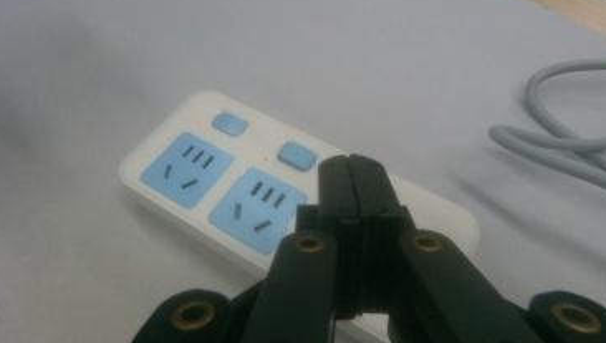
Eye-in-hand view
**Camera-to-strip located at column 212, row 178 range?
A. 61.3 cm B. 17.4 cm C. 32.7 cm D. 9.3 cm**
B

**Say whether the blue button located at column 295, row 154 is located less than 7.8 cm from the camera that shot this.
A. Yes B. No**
B

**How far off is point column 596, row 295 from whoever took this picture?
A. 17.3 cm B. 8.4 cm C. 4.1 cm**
A

